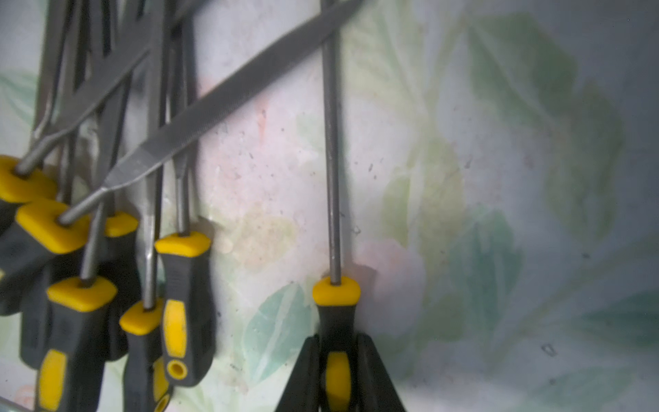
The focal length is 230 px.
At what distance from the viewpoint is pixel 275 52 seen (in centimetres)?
6.9

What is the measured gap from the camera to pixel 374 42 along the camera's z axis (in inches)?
2.76

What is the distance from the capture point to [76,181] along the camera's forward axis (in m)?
0.091

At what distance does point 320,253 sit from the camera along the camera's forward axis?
8.9cm

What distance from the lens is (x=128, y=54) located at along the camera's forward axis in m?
0.072

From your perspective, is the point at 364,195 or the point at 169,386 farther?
the point at 169,386

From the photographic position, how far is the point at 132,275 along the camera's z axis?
9.6cm

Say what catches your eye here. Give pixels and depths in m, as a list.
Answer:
- thin-shafted file [334,292]: 0.084 m

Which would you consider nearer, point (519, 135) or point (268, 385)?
point (519, 135)

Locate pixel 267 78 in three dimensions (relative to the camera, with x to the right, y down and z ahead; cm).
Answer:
(-1.9, -3.8, 7.1)

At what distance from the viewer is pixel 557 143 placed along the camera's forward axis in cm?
7.1

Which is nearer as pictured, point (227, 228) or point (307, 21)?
point (307, 21)

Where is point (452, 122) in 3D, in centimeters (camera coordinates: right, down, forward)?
(3.8, -2.6, 7.3)

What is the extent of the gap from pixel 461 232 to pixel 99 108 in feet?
0.423

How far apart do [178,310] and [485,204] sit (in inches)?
4.55

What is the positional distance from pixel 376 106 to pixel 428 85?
0.016m

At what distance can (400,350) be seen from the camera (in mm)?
94

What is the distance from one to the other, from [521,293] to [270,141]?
0.337ft
